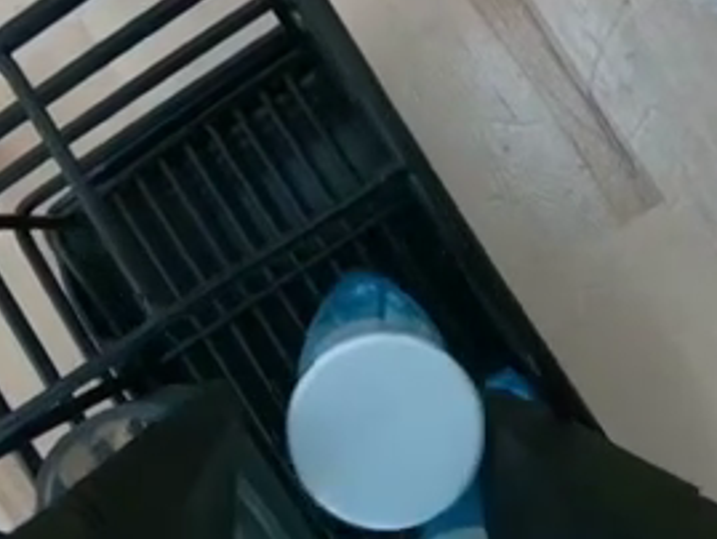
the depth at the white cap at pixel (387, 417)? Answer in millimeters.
95

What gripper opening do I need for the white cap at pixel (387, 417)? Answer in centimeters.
2.1

